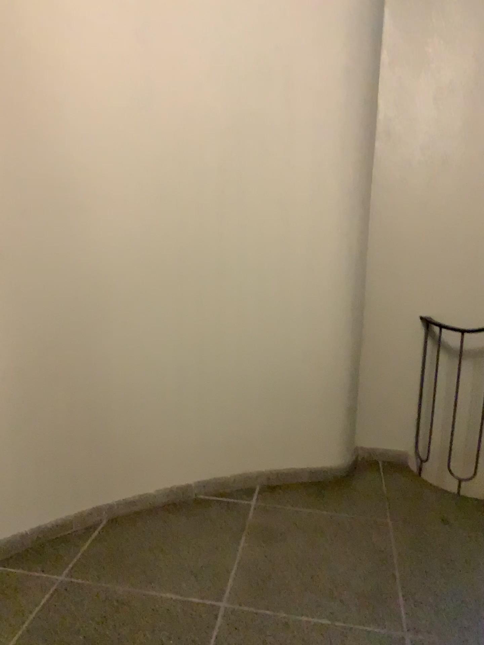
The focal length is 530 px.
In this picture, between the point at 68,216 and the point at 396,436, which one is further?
the point at 396,436

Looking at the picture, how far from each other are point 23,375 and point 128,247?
72cm

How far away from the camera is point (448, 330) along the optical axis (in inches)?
120

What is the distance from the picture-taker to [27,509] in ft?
7.72

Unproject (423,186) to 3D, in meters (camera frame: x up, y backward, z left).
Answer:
(0.71, -2.93, -1.00)

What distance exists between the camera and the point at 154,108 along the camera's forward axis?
2346 mm

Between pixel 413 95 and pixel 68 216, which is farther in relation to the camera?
pixel 413 95

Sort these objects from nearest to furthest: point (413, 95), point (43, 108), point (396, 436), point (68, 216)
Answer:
point (43, 108)
point (68, 216)
point (413, 95)
point (396, 436)

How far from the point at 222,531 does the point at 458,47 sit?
2.70 metres

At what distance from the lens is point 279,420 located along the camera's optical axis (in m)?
2.91

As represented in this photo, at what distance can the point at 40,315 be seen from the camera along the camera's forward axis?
2.24 m

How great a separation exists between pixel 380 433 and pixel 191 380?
128 centimetres

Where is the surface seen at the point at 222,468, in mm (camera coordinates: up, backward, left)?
(-824, -2869, 103)

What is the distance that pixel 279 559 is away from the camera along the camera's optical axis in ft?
7.55

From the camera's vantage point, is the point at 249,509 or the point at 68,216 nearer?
the point at 68,216

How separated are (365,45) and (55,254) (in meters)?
1.79

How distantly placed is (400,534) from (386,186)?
1808mm

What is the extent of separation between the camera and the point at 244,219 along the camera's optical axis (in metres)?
2.62

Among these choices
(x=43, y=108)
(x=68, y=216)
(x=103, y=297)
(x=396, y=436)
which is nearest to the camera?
(x=43, y=108)

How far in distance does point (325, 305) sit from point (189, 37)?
1428 mm

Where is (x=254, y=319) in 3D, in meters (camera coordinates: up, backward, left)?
(-0.02, -2.75, -0.07)

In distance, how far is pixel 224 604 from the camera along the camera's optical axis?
2.03 metres

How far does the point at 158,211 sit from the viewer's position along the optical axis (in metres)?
2.45
